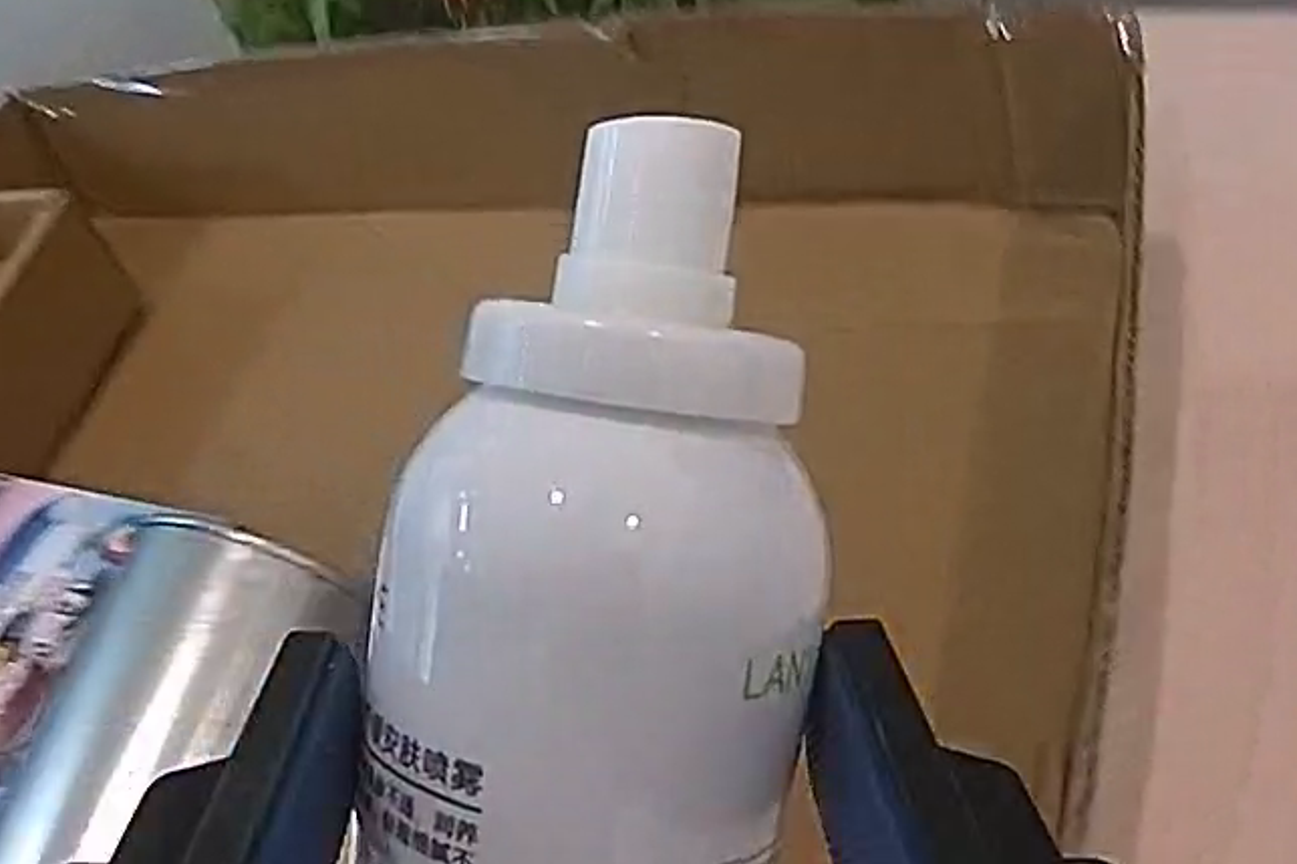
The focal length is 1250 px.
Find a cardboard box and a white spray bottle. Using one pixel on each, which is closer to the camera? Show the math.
Cardboard box: pixel (204, 293), depth ≈ 52.2 cm
White spray bottle: pixel (597, 621), depth ≈ 9.5 cm
Depths: 9.5 < 52.2
Answer: white spray bottle
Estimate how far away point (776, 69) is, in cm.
40.4
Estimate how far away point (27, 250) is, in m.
0.494
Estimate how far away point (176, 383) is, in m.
0.490
